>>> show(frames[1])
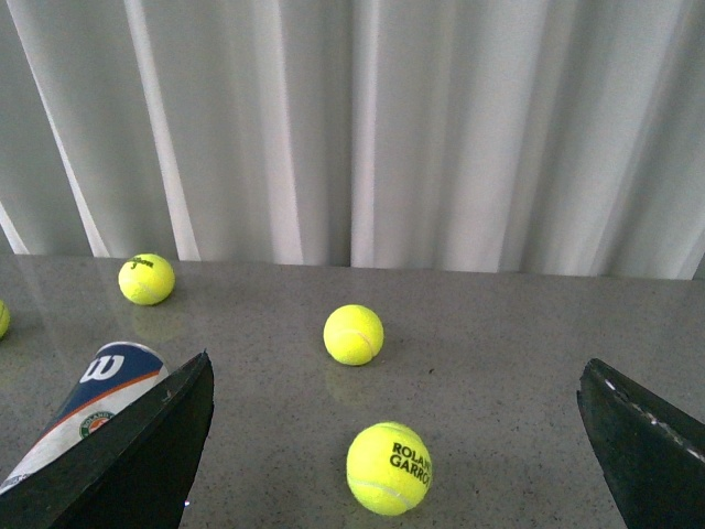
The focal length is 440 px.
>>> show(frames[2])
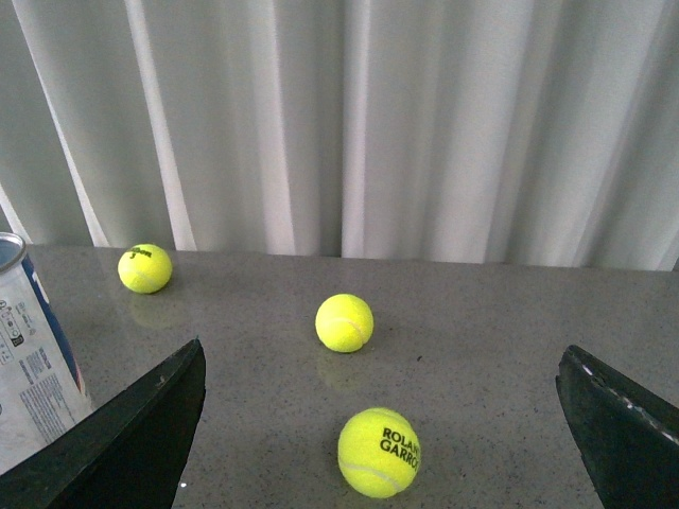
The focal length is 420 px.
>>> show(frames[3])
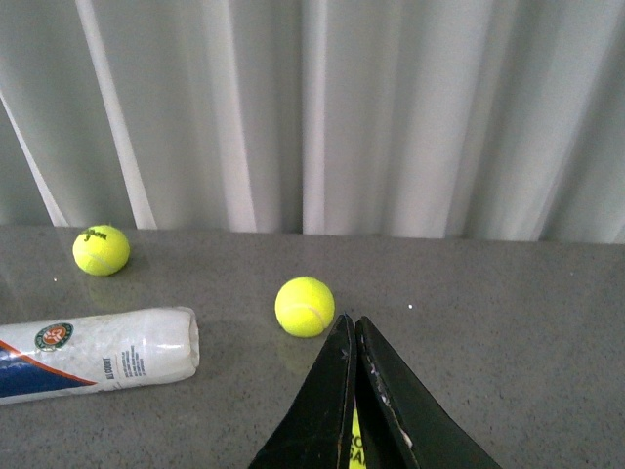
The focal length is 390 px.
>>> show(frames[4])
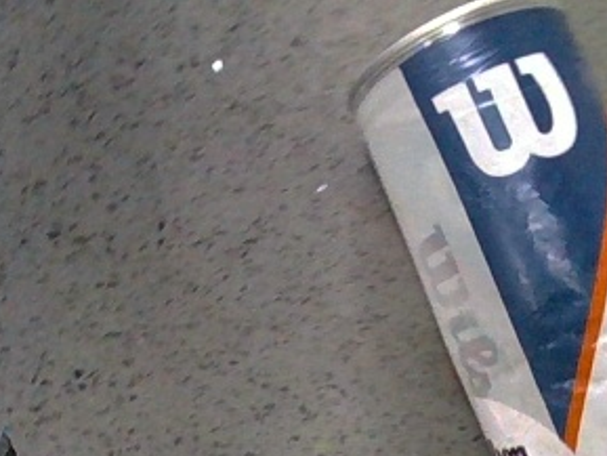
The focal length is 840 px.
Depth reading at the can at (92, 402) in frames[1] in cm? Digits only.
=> 35.8
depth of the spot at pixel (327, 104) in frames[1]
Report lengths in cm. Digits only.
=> 59.2
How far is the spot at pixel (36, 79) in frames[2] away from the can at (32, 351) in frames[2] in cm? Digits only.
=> 51.0
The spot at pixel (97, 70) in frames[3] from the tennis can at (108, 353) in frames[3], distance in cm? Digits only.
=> 36.0
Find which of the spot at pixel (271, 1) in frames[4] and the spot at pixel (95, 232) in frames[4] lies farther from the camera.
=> spot at pixel (271, 1) in frames[4]
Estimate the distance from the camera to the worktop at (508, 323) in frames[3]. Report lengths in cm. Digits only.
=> 48.3
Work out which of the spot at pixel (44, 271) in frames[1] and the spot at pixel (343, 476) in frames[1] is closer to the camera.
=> spot at pixel (343, 476) in frames[1]
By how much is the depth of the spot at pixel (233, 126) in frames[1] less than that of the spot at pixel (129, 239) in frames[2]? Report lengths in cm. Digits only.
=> 10.9
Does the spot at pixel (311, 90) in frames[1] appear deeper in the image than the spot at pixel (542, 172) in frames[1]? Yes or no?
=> No.
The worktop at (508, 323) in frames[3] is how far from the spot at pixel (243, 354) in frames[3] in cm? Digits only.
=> 32.6
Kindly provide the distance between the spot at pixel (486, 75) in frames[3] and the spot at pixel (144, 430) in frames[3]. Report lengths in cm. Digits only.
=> 58.7
